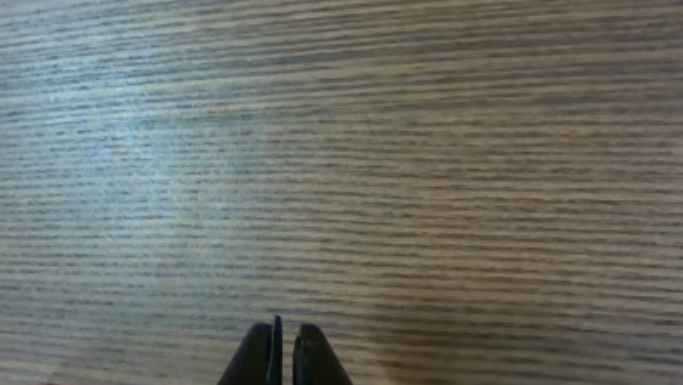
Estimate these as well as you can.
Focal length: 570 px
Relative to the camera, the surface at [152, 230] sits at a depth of 14 centimeters.
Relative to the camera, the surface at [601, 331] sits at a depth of 12 centimeters.
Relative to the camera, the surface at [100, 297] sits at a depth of 14 centimeters.
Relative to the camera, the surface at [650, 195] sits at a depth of 12 centimeters.
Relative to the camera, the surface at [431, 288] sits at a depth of 12 centimeters.
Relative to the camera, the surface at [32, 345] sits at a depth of 14 centimeters.
